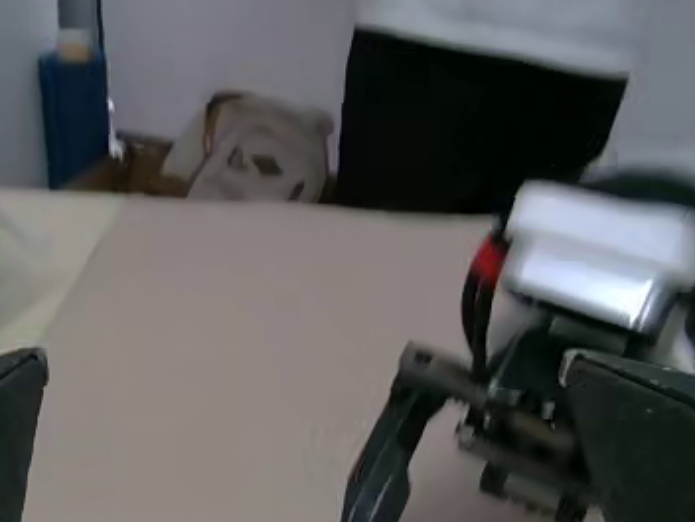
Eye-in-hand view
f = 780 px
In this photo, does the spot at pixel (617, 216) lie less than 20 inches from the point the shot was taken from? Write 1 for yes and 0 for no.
1
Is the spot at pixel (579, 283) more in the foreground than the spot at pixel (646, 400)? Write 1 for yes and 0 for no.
0
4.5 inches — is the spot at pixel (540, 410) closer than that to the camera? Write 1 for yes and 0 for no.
0
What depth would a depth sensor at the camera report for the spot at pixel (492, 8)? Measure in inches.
37.9 inches
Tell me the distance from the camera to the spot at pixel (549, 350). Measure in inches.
8.9 inches
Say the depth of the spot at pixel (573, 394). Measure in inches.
4.2 inches
